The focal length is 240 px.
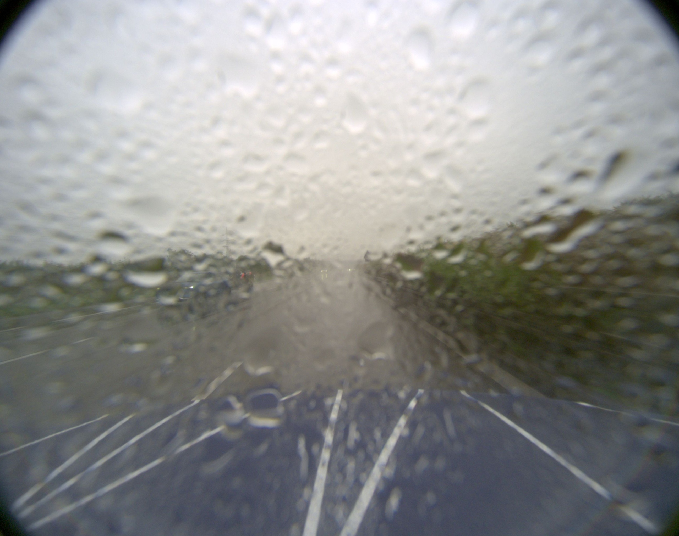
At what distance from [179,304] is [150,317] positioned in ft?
10.8

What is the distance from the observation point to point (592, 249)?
3.62 meters

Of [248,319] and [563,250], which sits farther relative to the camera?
[248,319]

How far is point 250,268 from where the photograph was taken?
47947 millimetres

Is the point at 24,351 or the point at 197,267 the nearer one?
the point at 24,351

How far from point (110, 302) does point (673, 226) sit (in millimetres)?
21247

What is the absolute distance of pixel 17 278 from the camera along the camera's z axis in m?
13.6

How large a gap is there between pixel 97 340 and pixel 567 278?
1001 cm

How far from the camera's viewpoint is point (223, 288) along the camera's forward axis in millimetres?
13765

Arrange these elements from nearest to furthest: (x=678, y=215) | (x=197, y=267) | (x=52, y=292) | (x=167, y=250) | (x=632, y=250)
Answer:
(x=678, y=215), (x=632, y=250), (x=52, y=292), (x=167, y=250), (x=197, y=267)

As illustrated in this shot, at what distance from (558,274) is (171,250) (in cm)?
3425

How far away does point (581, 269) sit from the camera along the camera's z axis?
3.68 m

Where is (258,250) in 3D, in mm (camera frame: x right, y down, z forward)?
(-18665, -4486, 54017)

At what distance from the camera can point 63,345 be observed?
5.85 metres

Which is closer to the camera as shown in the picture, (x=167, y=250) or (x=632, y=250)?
(x=632, y=250)

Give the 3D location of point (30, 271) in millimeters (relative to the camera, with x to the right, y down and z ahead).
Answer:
(-19168, 30, 14740)

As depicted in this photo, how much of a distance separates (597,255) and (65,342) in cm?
1130

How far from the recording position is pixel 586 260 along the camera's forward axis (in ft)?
11.5

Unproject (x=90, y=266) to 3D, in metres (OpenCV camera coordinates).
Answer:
(-19.59, -0.36, 18.64)

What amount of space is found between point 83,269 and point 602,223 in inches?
1078

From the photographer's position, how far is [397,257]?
15.0 m

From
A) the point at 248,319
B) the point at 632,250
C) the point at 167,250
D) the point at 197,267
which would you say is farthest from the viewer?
the point at 197,267

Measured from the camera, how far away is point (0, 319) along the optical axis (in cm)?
966
